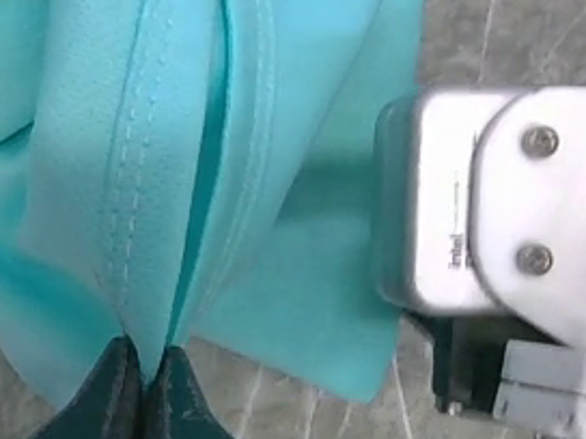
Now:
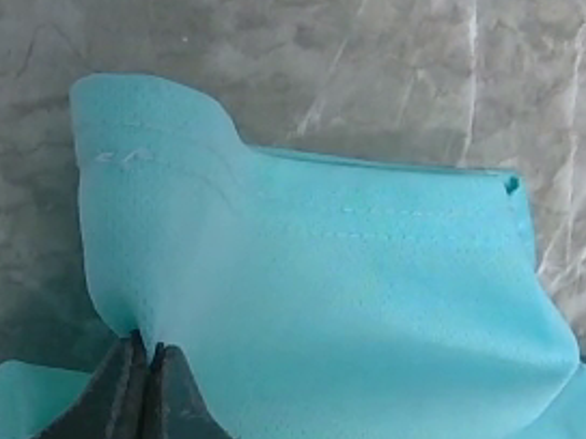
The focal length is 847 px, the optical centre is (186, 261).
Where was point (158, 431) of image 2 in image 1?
on the gripper
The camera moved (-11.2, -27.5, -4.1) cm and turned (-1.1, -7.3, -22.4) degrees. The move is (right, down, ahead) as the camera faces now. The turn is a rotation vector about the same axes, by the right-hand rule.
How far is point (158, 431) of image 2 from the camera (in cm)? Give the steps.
Same point in image 1: it moves with the camera, so can't triangulate
Estimated depth ≈ 10.2 cm
